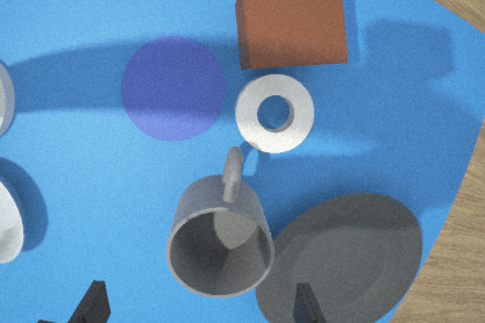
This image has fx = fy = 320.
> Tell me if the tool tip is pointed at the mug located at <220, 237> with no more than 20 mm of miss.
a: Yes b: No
b
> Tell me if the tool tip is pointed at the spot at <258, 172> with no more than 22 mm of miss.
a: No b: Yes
a
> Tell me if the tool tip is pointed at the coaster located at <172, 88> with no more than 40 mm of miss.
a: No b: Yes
a
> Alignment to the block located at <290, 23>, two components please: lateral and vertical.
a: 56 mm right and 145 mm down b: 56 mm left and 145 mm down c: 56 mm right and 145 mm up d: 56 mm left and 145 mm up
c
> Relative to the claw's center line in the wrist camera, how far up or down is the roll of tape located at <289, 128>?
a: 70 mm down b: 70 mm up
b
